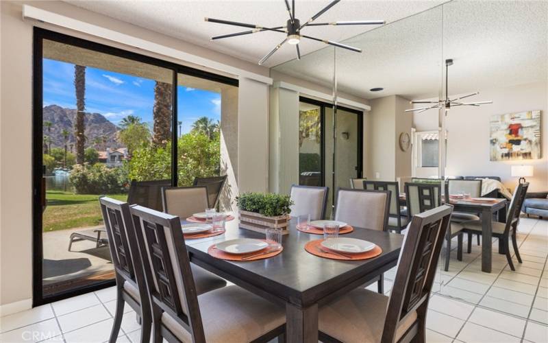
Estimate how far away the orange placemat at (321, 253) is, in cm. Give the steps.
Edge pixels: (304, 246), (379, 255)
Real span ≈ 35.6 cm
Span in the image = √((379 − 304)² + (255 − 246)²) = 76 px
Focal length ≈ 270 px
Distance = focal length × real span ÷ span in the image = 270 × 35.6 ÷ 76 = 126.5 cm
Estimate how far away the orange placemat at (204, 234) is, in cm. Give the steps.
Edge pixels: (183, 237), (224, 232)
Real span ≈ 24.9 cm
Span in the image = √((224 − 183)² + (237 − 232)²) = 41 px
Distance = focal length × real span ÷ span in the image = 270 × 24.9 ÷ 41 = 164.0 cm
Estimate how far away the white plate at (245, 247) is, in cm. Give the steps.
Edge pixels: (216, 248), (268, 243)
Real span ≈ 25.6 cm
Span in the image = √((268 − 216)² + (248 − 243)²) = 52 px
Distance = focal length × real span ÷ span in the image = 270 × 25.6 ÷ 52 = 132.9 cm
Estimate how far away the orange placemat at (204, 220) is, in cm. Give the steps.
Edge pixels: (186, 219), (235, 217)
Real span ≈ 37.7 cm
Span in the image = √((235 − 186)² + (219 − 217)²) = 49 px
Distance = focal length × real span ÷ span in the image = 270 × 37.7 ÷ 49 = 207.7 cm
